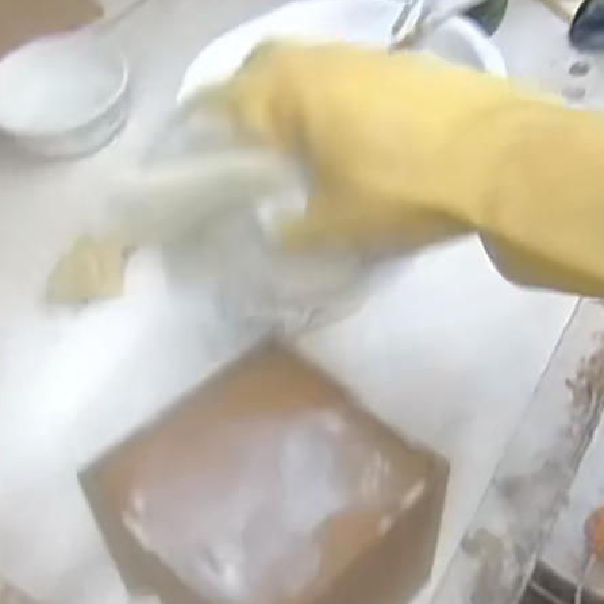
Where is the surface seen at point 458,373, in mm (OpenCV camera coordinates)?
(100, 45, 486)

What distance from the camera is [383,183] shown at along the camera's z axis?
10.60 inches

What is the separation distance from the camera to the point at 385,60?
269 millimetres

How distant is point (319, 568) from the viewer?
30.2 centimetres

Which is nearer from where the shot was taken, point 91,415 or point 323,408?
point 323,408

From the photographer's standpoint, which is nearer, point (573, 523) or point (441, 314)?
point (441, 314)

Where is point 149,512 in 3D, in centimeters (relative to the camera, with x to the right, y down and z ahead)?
(-6.0, 8.5, 32.3)

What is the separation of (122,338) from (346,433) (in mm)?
247

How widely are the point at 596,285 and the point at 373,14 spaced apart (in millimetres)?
386

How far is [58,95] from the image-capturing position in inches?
27.65

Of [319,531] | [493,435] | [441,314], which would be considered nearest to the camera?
[319,531]

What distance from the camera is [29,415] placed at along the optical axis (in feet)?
1.73

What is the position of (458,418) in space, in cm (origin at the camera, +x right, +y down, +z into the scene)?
(9.7, 7.1, 46.9)

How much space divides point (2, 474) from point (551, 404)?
0.34 meters

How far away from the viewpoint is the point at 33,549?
465 millimetres

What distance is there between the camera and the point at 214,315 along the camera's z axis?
1.732ft

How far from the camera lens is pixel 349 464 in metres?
0.34

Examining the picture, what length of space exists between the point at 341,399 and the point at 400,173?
12.7 cm

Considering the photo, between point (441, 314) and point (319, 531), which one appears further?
point (441, 314)

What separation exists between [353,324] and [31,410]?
21.5cm

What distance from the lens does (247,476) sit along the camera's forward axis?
0.34 metres

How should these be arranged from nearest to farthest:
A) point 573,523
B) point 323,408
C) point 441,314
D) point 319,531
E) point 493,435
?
point 319,531 → point 323,408 → point 493,435 → point 441,314 → point 573,523

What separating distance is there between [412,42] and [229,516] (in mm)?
381
